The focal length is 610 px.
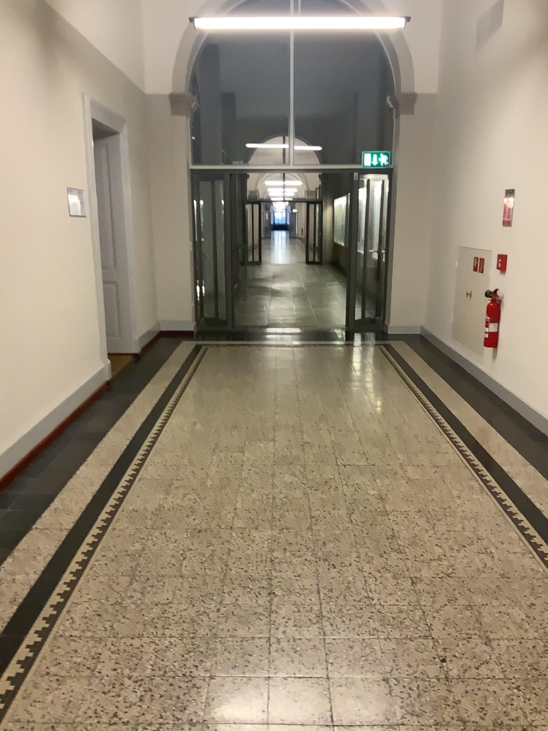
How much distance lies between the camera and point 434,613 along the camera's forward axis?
2.37 m

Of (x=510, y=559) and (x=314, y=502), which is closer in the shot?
(x=510, y=559)

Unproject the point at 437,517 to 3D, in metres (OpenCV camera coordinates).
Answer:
(0.85, 0.82, 3.13)

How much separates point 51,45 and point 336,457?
3.57 metres

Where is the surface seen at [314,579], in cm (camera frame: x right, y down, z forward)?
(18, 95, 259)

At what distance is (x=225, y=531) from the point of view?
2996 millimetres

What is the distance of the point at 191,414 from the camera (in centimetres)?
472

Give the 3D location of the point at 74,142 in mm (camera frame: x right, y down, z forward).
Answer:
(-1570, -1696, 4789)

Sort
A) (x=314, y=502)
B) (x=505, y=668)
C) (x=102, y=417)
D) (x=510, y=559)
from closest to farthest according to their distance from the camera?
(x=505, y=668) < (x=510, y=559) < (x=314, y=502) < (x=102, y=417)

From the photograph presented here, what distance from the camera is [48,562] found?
2689mm

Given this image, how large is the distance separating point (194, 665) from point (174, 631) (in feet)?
0.65

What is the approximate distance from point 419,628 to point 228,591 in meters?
0.77

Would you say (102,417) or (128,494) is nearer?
(128,494)

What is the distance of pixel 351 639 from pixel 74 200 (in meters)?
3.87

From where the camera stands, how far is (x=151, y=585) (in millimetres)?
2547

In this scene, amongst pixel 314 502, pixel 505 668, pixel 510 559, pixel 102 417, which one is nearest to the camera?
pixel 505 668

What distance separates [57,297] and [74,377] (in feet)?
2.24

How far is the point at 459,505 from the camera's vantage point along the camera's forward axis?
3.25m

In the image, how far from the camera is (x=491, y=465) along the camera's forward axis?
12.2 ft

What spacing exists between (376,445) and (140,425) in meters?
1.72

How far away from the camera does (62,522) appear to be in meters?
3.06

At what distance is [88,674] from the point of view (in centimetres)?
206
